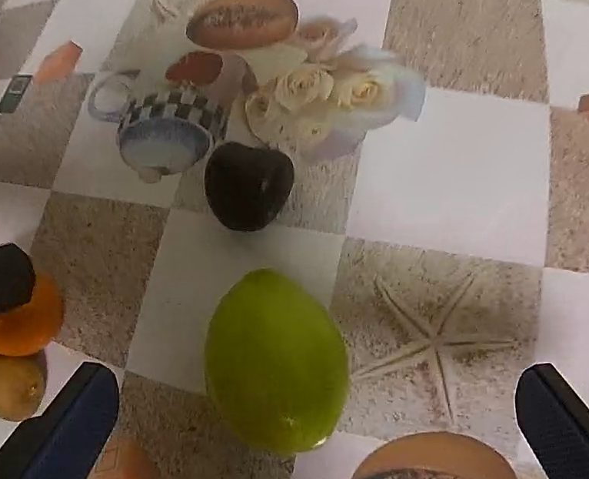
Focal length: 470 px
* **the lime at (276, 360) observed depth:** 11.3 cm
* **farther from camera (pixel (160, 48) vs pixel (316, 224)):** pixel (160, 48)
* **nearer item, pixel (63, 226) vs pixel (168, 403):** pixel (168, 403)
* **pixel (218, 462) depth estimate:** 13.8 cm
* **larger camera distance pixel (497, 360) or pixel (338, 59):** pixel (338, 59)
